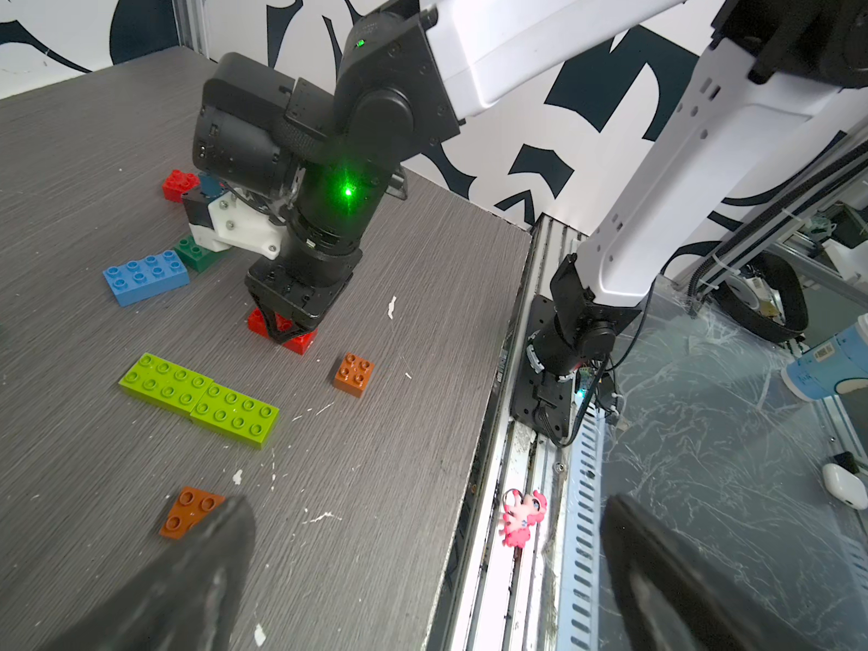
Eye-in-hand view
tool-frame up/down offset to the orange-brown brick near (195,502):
down 15.8 cm
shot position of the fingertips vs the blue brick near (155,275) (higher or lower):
lower
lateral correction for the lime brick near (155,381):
left
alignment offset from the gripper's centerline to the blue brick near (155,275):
left 26.9 cm, down 4.8 cm
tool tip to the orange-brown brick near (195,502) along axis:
12.3 cm
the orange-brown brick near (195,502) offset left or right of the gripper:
left 17.1 cm
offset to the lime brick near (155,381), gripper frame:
left 22.8 cm, down 10.4 cm, forward 19.1 cm
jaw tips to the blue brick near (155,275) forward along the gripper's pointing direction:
28.2 cm
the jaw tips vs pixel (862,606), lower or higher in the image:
higher
